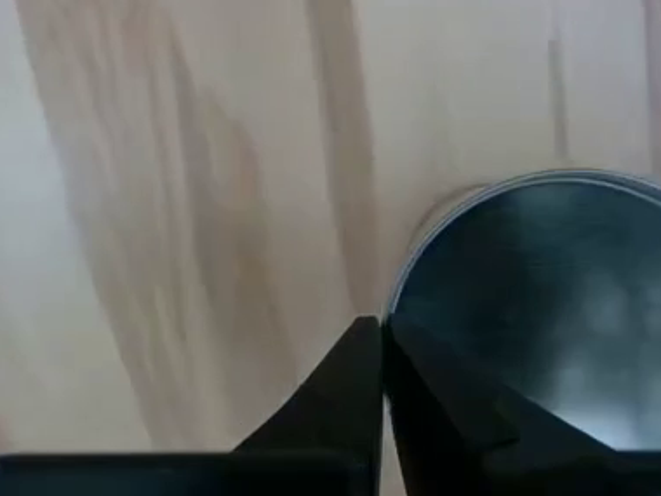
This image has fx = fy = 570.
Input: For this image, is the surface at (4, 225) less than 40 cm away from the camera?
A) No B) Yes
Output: B) Yes
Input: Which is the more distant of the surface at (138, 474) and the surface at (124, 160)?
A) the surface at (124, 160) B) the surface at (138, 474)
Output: A) the surface at (124, 160)
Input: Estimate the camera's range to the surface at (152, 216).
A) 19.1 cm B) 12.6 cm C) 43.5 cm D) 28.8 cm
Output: A) 19.1 cm
